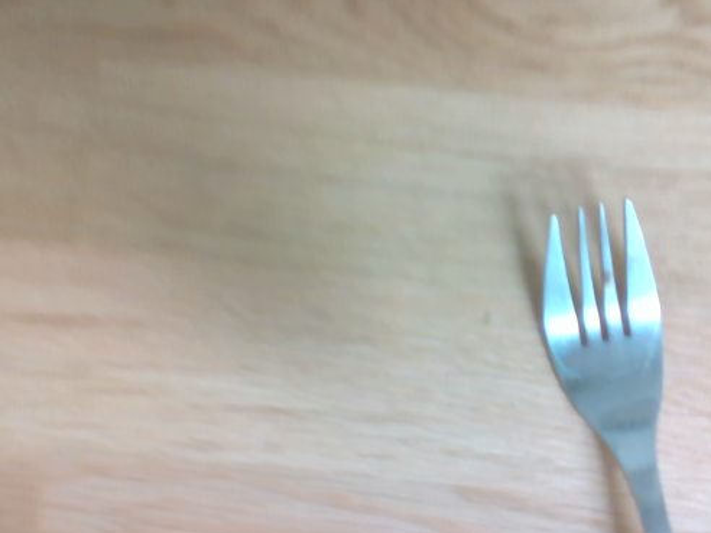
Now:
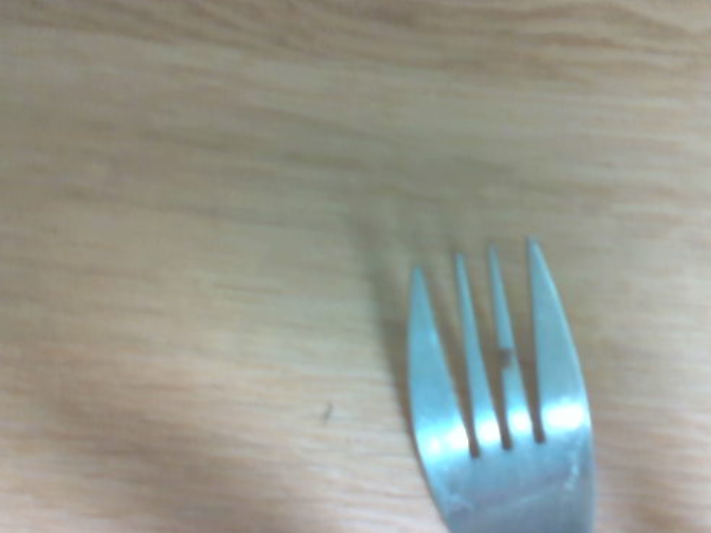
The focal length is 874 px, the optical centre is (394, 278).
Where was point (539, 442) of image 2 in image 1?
[627, 336]
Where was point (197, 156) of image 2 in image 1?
[406, 153]
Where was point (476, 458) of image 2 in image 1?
[584, 346]
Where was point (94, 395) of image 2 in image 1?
[340, 303]
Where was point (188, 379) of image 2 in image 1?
[398, 294]
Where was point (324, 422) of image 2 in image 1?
[484, 323]
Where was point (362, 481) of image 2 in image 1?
[508, 362]
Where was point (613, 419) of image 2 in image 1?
[676, 323]
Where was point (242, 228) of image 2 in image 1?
[433, 199]
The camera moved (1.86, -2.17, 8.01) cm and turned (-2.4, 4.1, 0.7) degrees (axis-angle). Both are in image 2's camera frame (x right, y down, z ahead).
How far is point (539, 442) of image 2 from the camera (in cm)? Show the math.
In image 1: (627, 336)
Lens distortion: small
Corrected for the turn = (627, 336) rotated by (2.4, -4.1, -0.7) degrees = (561, 296)
Parallax in y = 296 - 442 = -146 px
Pixels from centre = 296 - 278 = 18 px
Depth = (focal length * move down - pixels from centre * move ahead) / parallax = (874 * (-2.17) - 18 * 8.01) / (-146) = (-1896.58 - 144.18) / (-146) = -2040.76 / (-146) = 14.0 cm
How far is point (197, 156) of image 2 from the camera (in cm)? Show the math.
In image 1: (406, 153)
Lens distortion: small
Corrected for the turn = (406, 153) rotated by (2.4, -4.1, -0.7) degrees = (341, 115)
Parallax in x = 341 - 197 = 144 px
Pixels from centre = 341 - 394 = -53 px
Depth = (focal length * move right - pixels from centre * move ahead) / parallax = (874 * 1.86 - (-53) * 8.01) / 144 = (1625.64 - (-424.53)) / 144 = 2050.17 / 144 = 14.2 cm
